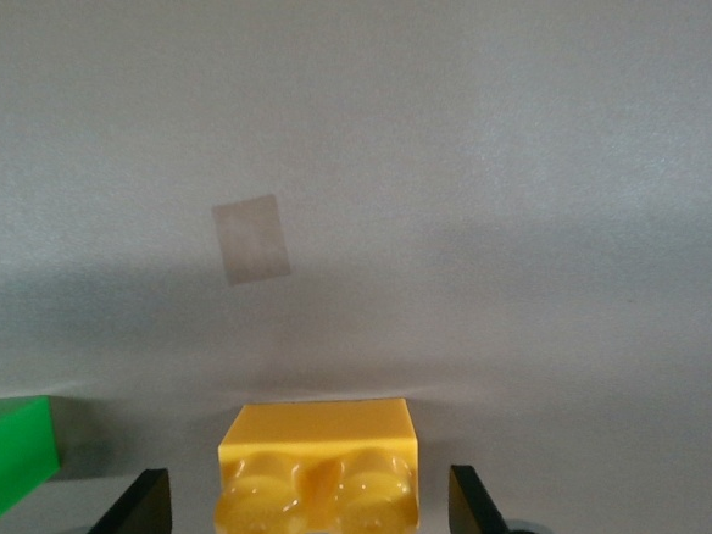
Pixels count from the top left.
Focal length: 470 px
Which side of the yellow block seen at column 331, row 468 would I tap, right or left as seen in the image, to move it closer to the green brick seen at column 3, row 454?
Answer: right
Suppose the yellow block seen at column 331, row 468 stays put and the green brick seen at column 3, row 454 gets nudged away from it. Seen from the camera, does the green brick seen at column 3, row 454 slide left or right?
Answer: left
